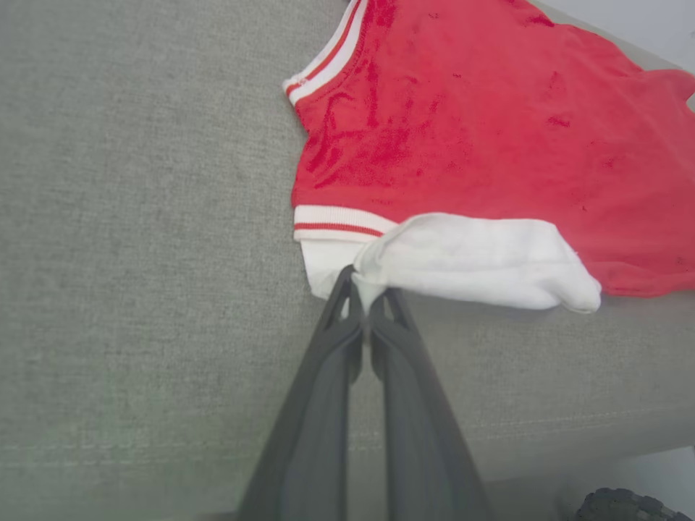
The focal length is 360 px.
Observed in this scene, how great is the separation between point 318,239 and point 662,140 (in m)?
0.317

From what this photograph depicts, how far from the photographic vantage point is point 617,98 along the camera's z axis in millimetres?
285

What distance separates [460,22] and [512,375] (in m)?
0.274

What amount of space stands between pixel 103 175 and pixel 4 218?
4.1 cm

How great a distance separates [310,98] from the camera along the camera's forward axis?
207mm

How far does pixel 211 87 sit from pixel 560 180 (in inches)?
9.11

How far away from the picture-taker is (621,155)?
0.258 m

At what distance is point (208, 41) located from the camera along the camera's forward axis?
0.212m

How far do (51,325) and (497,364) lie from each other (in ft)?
0.670

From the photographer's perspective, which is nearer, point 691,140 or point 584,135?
point 584,135

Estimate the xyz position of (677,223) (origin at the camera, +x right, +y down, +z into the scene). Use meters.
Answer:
(0.261, -0.029, 0.248)

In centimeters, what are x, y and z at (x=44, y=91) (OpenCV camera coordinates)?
(-14.8, -8.3, 17.7)

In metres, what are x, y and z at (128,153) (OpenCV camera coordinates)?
(-0.104, -0.052, 0.175)

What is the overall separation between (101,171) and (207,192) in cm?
4.7

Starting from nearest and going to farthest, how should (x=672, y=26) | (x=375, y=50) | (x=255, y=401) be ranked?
(x=255, y=401)
(x=375, y=50)
(x=672, y=26)

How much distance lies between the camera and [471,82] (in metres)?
0.246

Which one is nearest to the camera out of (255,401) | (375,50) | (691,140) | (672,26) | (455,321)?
(255,401)

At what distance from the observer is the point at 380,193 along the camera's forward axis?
194 mm

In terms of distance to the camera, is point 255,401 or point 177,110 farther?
point 177,110

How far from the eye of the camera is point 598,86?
0.290 meters

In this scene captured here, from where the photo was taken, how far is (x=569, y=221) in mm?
220

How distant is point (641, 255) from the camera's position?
22.3cm
